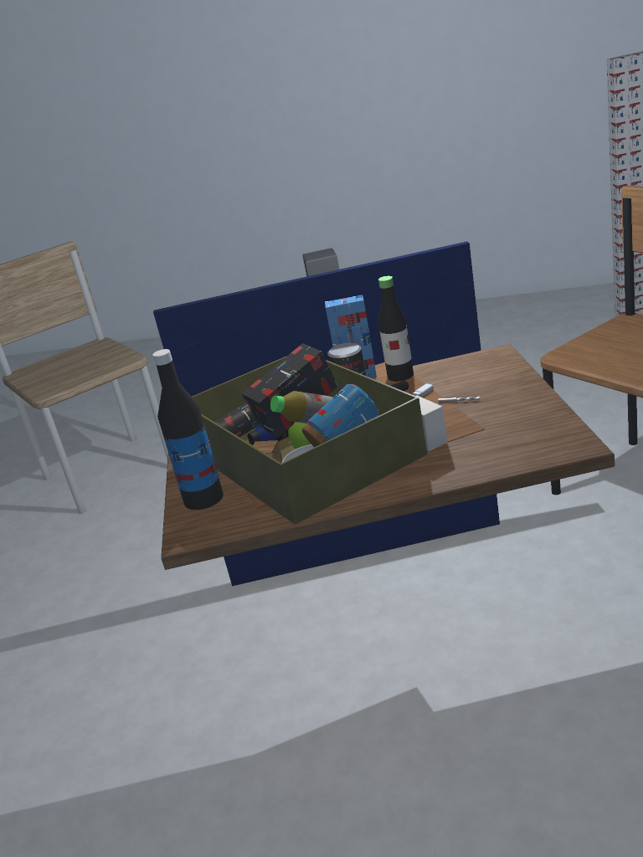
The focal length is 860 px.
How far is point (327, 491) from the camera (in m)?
1.505
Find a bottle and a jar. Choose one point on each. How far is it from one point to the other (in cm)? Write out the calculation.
Bottle: pixel (299, 405), depth ≈ 159.2 cm
Jar: pixel (340, 415), depth ≈ 155.2 cm
Difference across the image ≈ 7.7 cm
Depth difference = 159.2 − 155.2 = 4.0 cm
Straight-line distance = √(difference across the image² + depth difference²) = √(7.7² + 4.0²) = 8.7 cm
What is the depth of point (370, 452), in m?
1.534
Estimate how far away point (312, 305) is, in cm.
222.8
